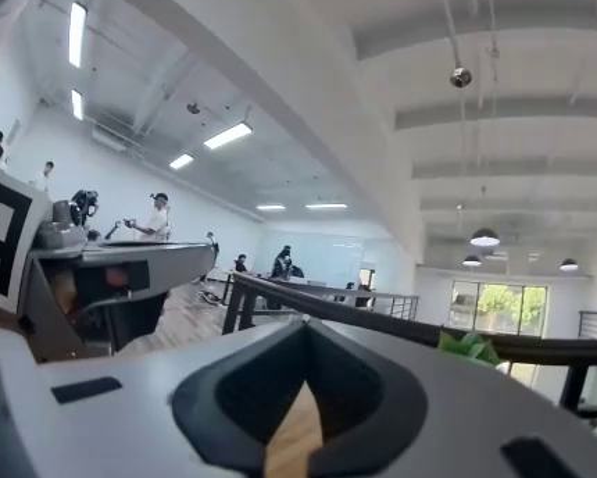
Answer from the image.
relative depth the spot at pixel (365,63) wrt the spot at pixel (260,89):
0.75 m
farther from camera (the spot at pixel (429,100) vs the spot at pixel (261,43)):
the spot at pixel (429,100)
distance from camera to the spot at pixel (388,102):
2.58 m
farther of the spot at pixel (332,75) and the spot at pixel (479,107):
the spot at pixel (479,107)
Euclidean the spot at pixel (261,43)–the spot at pixel (388,102):
2.40 m
